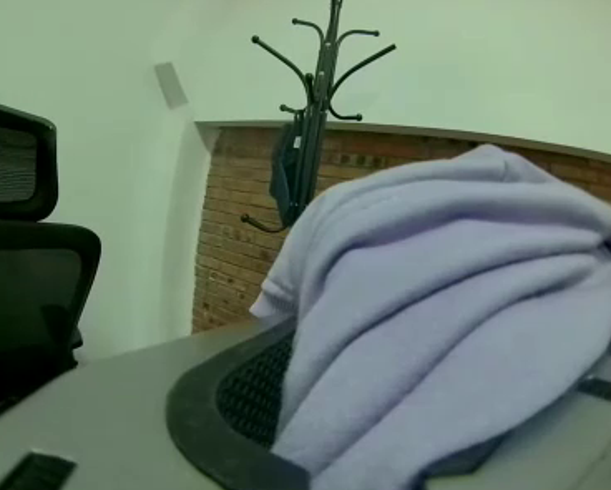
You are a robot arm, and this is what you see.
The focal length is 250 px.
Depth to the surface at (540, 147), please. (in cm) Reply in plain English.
The surface at (540, 147) sits 60.2 cm from the camera.
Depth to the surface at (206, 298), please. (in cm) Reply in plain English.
The surface at (206, 298) sits 128.3 cm from the camera.
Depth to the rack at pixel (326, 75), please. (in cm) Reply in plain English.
The rack at pixel (326, 75) sits 52.9 cm from the camera.
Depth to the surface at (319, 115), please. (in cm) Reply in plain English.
The surface at (319, 115) sits 55.0 cm from the camera.
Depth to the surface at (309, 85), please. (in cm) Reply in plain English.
The surface at (309, 85) sits 45.8 cm from the camera.
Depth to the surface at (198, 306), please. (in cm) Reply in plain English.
The surface at (198, 306) sits 131.0 cm from the camera.
